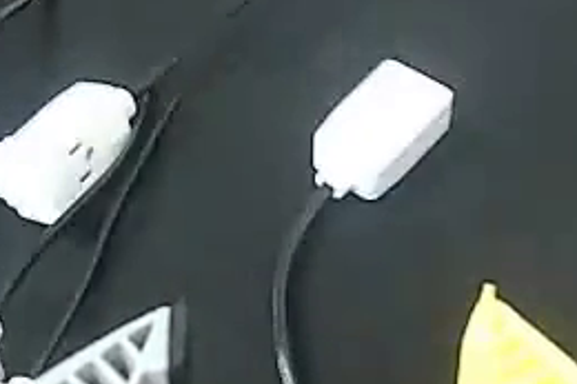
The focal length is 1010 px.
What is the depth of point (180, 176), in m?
0.333
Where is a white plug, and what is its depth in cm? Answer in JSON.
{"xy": [393, 118], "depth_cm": 32.8}
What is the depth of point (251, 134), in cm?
34.4
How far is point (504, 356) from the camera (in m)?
0.118
